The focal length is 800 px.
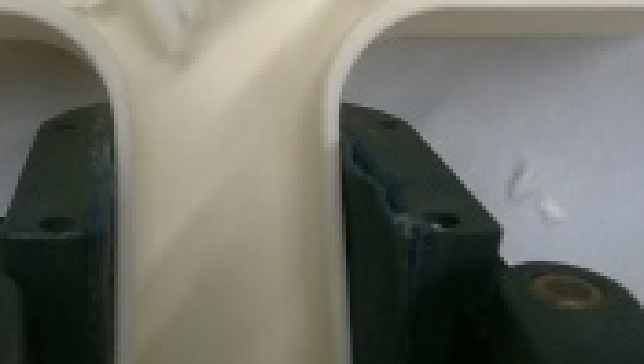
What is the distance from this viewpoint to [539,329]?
61mm

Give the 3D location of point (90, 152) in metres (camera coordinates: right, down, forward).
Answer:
(-0.023, -0.003, 0.075)

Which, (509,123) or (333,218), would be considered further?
(509,123)

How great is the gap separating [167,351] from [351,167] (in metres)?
0.031

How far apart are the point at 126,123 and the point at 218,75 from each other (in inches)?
0.78

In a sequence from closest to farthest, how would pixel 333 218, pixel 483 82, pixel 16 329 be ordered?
pixel 16 329, pixel 333 218, pixel 483 82

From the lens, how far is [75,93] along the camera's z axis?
0.353ft

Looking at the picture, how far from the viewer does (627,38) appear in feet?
0.416

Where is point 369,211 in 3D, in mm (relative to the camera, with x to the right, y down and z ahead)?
(4, 3, 78)

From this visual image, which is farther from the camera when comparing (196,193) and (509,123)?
(509,123)

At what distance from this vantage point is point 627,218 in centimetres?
12.4

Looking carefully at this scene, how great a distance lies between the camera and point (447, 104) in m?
0.121

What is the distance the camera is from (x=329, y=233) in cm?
8.8

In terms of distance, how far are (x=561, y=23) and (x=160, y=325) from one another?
6.0 centimetres

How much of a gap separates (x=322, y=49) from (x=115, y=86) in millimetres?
29

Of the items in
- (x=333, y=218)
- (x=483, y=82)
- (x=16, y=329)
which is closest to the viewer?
(x=16, y=329)

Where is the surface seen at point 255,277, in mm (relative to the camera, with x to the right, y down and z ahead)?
(-8, 11, 95)

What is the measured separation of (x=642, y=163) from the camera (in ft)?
0.412

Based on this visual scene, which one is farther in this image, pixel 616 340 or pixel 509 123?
pixel 509 123

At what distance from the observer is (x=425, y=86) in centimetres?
12.0

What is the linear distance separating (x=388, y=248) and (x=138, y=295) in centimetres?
3.4

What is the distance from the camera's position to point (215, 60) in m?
0.098
